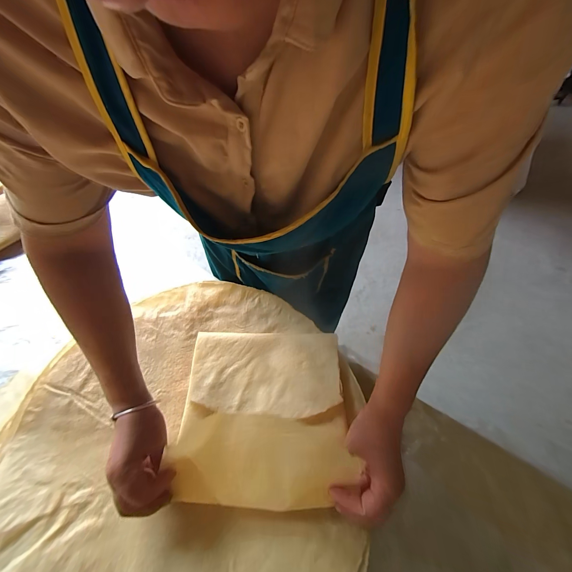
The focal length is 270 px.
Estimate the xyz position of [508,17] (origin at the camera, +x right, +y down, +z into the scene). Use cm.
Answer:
(11.8, -14.3, 14.4)

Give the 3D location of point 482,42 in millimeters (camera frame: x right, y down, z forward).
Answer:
(110, -136, 152)

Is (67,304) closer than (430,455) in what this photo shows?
Yes

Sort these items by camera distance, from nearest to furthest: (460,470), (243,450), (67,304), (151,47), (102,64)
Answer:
(151,47)
(102,64)
(67,304)
(243,450)
(460,470)

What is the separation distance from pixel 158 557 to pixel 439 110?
1.798 ft

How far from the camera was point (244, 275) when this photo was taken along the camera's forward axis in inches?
23.47

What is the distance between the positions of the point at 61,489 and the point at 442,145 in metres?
0.592

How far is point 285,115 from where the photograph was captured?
183 millimetres

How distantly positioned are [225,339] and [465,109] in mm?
437

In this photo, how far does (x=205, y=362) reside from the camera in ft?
1.534

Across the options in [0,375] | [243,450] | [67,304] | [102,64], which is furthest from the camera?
[0,375]

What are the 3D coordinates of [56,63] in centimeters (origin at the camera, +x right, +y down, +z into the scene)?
(-15.2, -14.6, 17.9)

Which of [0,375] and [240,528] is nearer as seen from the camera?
[240,528]

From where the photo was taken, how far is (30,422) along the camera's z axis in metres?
0.408

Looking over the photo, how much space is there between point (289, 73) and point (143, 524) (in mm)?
520

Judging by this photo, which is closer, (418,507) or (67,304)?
(67,304)

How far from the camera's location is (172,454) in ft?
1.183

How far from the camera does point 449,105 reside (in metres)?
0.177

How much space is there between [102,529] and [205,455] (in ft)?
0.515

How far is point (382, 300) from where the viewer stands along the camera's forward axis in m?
1.601

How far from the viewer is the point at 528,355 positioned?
4.398 feet

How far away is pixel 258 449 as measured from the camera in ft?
1.186

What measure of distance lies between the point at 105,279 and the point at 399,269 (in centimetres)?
155.1
